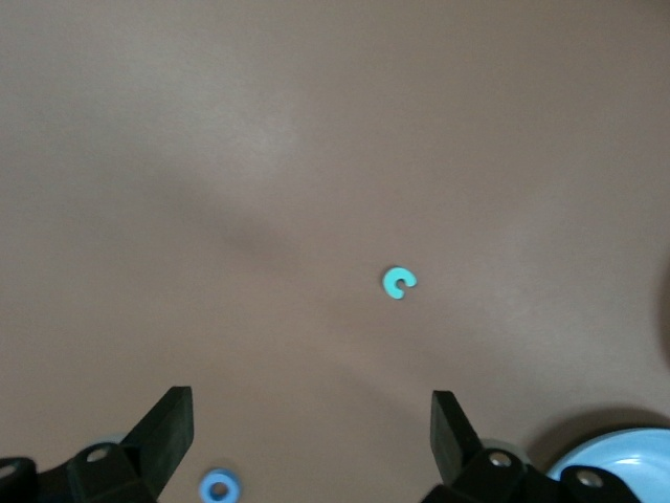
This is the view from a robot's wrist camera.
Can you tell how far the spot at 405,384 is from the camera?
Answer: Roughly 0.345 m
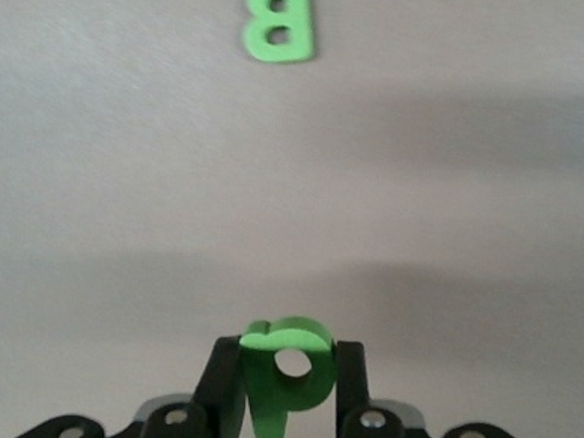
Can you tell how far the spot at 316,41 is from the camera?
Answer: Roughly 0.213 m
